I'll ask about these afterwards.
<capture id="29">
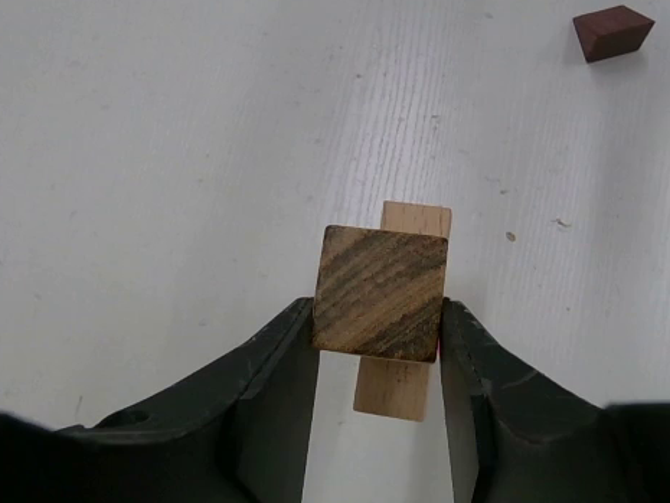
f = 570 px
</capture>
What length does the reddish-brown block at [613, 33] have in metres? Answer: Approximately 0.037 meters.
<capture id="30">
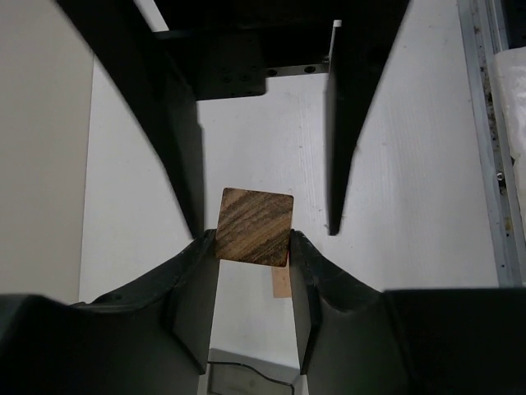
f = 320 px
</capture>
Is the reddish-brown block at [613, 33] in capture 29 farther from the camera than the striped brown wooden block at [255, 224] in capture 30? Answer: Yes.
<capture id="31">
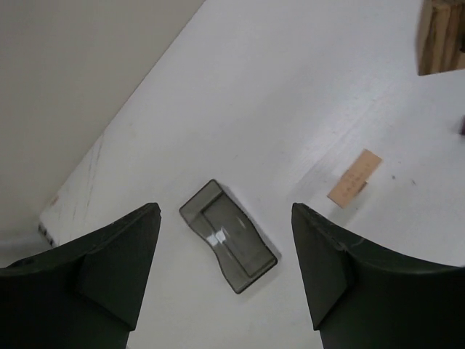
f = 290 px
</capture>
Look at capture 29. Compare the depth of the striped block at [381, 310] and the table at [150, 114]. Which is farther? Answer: The table.
